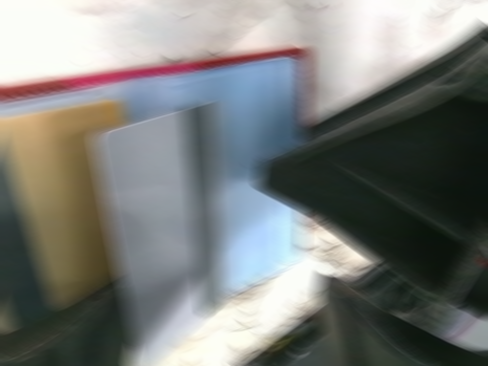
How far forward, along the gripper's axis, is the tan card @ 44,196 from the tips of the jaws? About 0.9 cm
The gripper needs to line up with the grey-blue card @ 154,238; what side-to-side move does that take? Left 2.3 cm
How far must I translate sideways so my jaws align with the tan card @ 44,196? Left 5.6 cm
